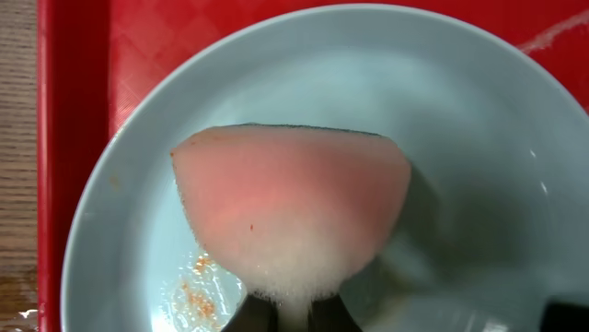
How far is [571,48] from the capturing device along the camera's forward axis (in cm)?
11.6

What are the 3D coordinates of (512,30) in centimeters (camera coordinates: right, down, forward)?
(8.4, -5.3, 11.5)

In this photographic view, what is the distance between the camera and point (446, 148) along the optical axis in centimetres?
11.0

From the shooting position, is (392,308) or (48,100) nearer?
(48,100)

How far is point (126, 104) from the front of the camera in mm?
107

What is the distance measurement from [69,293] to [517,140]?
0.16m

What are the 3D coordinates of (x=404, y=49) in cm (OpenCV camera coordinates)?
(3.6, -3.9, 9.9)

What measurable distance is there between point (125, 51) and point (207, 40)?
2.9 cm

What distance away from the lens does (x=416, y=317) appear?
11.5 centimetres

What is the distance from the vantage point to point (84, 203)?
9.8cm

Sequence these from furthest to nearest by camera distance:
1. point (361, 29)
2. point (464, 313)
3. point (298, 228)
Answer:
point (464, 313) → point (361, 29) → point (298, 228)

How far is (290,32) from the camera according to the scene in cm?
9.7

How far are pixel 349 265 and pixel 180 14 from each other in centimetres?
10.2

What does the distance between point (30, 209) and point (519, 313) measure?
0.620 feet

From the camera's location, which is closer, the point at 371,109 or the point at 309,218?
the point at 309,218

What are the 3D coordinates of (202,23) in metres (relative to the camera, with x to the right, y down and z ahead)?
(-0.034, -0.052, 0.107)

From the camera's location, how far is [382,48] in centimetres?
10.0

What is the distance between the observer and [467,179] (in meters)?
0.11

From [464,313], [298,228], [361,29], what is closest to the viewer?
[298,228]

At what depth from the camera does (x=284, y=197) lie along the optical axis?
7.7 centimetres

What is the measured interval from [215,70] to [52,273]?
0.09 metres

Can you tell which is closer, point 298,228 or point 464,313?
point 298,228
